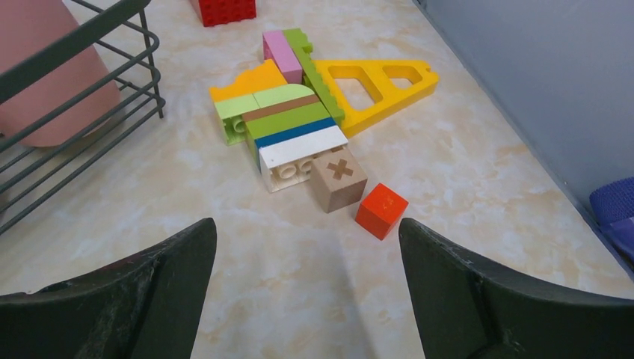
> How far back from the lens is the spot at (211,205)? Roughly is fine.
9 in
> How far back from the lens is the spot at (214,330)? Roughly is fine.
7 in
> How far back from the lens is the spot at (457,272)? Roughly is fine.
4 in
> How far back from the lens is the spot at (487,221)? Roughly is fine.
10 in
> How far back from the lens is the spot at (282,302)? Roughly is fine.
8 in
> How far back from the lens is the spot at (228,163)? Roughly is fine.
10 in
